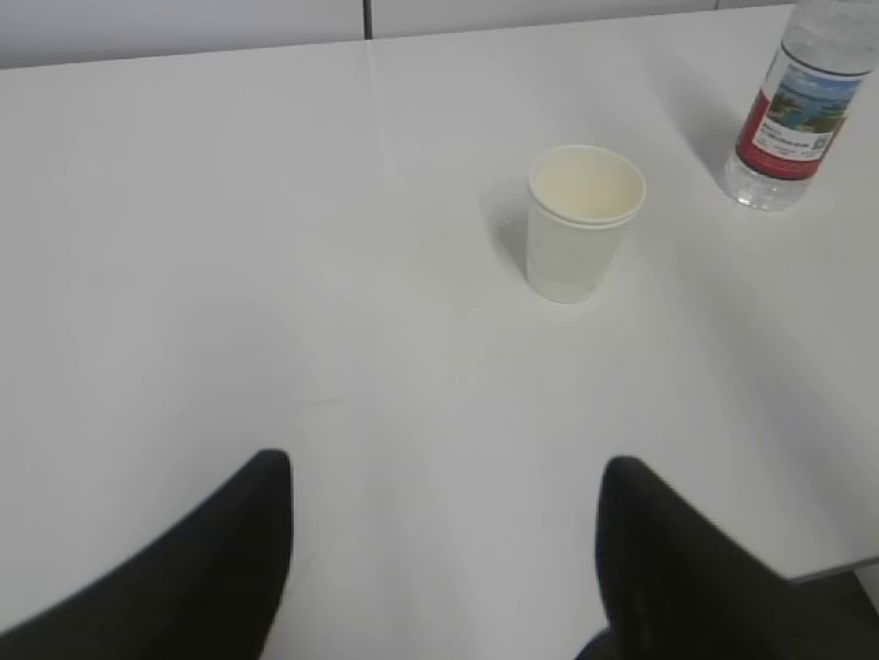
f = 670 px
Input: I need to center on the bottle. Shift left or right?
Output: right
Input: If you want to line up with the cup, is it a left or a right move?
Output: right
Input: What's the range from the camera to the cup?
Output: 38.7 centimeters
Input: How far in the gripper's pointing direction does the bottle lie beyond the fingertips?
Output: 36.7 centimeters
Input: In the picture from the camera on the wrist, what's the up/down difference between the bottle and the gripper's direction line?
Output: up by 2.8 centimeters
